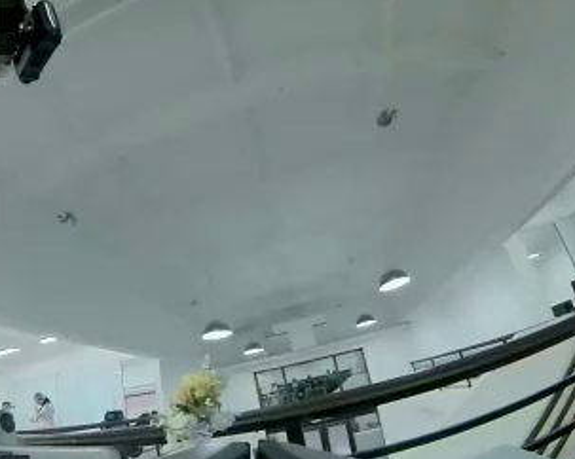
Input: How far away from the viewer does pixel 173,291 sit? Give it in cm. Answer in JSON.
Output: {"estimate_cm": 477.9}
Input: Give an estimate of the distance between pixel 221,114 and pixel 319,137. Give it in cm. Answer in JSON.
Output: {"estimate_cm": 114.5}
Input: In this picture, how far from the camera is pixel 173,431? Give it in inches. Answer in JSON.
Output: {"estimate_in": 22.6}
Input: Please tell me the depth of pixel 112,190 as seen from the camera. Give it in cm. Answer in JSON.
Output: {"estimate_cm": 300.3}
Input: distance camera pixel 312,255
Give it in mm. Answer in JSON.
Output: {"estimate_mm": 5162}
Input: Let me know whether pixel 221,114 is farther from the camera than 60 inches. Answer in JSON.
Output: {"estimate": true}
